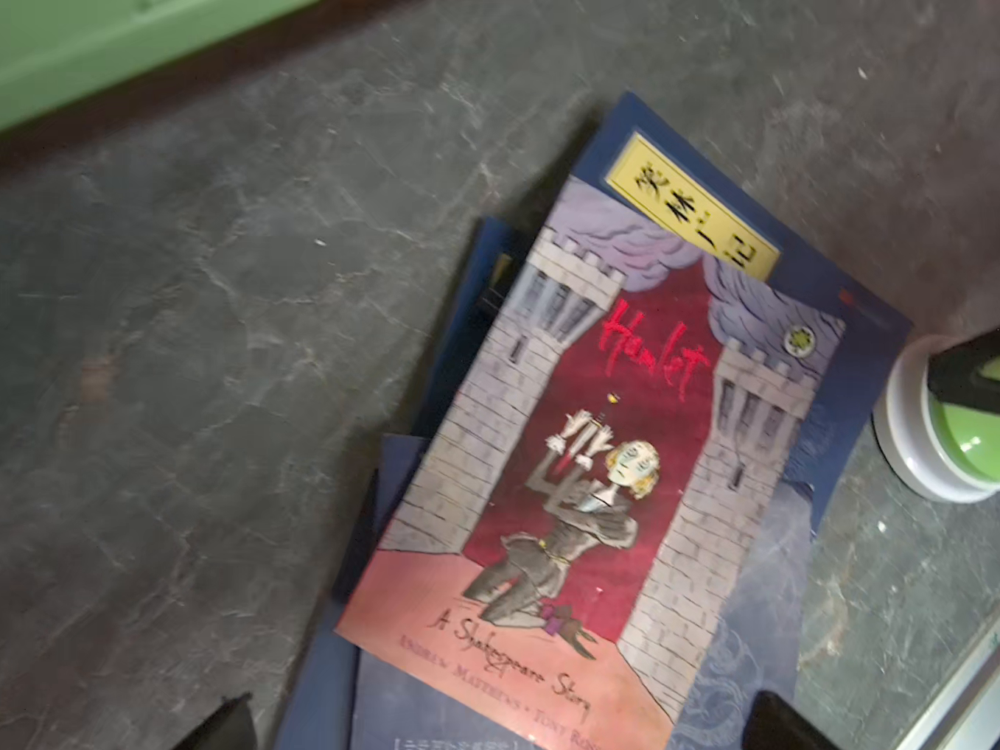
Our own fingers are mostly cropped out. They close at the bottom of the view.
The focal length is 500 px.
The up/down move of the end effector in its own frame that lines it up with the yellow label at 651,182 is 83 millimeters up.
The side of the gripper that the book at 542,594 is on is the right.
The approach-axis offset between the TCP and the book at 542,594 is 85 millimeters.
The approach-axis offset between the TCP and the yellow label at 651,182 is 208 millimeters.
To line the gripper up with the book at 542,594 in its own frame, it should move 16 millimeters right and 50 millimeters down.
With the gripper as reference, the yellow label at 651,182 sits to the right.
